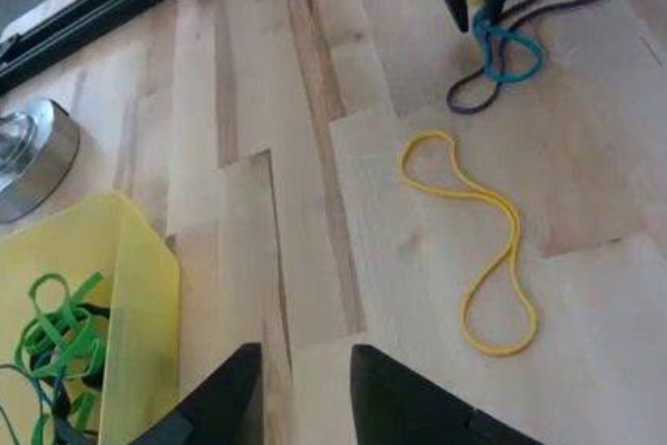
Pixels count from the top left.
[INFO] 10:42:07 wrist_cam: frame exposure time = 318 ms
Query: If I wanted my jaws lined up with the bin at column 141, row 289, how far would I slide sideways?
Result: left 0.079 metres
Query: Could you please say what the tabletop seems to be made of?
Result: It seems to be made of wood.
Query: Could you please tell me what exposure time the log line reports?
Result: The log line reports an exposure time of 318 ms.
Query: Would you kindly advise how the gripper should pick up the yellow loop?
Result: Pinch one strand gently between the fingertips and lift it slowly, so that it doesn't slip or snag.
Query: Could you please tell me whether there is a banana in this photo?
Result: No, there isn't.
